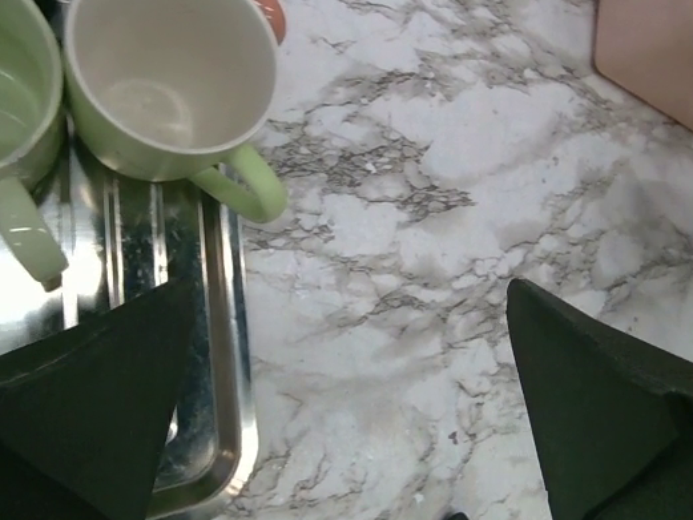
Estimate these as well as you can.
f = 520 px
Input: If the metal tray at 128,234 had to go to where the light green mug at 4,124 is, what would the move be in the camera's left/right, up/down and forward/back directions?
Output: 5.2 cm left, 5.5 cm up, 2.1 cm back.
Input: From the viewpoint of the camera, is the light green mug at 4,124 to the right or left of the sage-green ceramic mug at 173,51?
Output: Left.
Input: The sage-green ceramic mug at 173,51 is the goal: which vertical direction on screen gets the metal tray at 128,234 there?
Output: Up.
